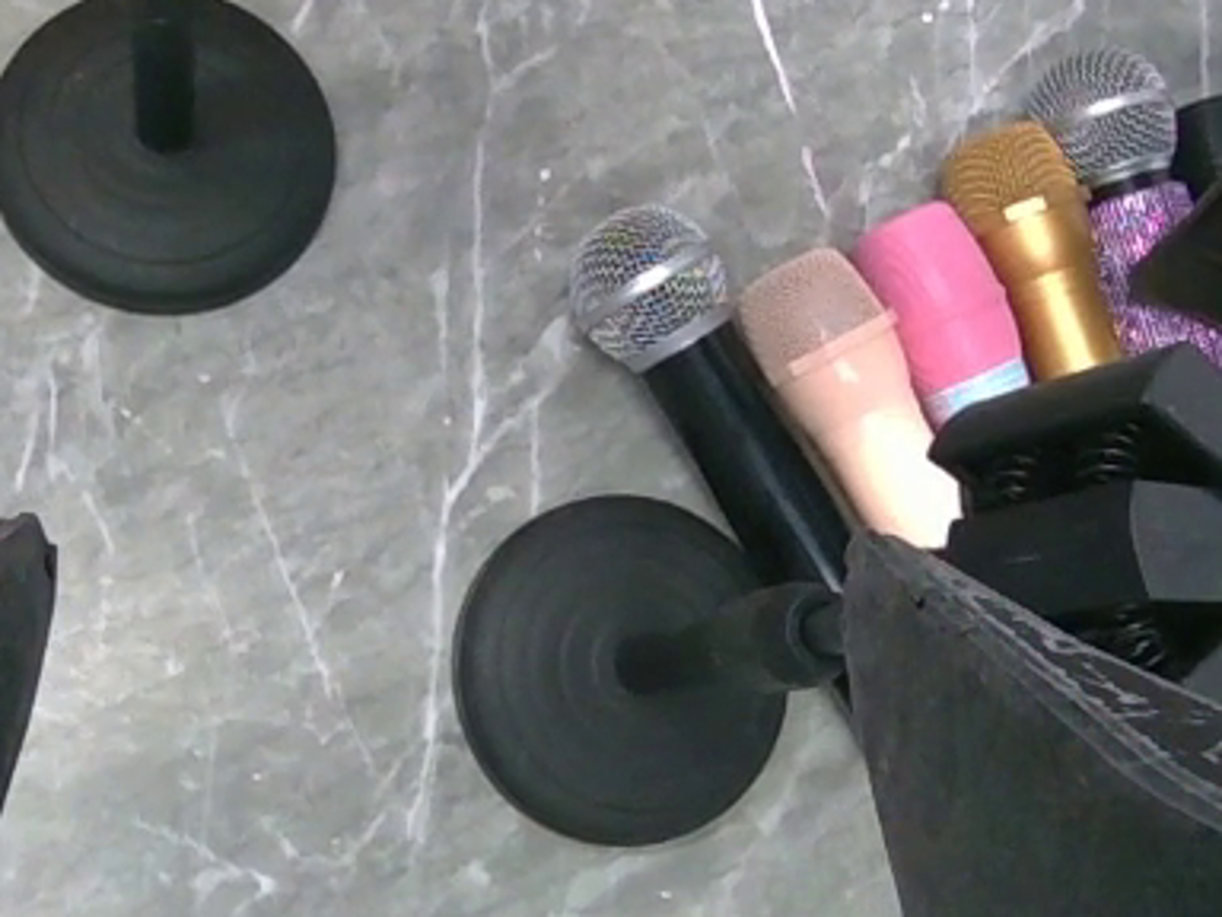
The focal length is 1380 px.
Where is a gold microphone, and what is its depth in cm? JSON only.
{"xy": [1013, 189], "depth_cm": 47.0}
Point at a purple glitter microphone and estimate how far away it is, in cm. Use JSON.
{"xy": [1105, 109], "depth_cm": 48.7}
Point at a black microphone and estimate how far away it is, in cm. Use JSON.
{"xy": [647, 275], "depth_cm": 42.7}
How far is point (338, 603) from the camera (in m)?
0.43
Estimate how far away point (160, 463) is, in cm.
42.8
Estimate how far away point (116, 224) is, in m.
0.42
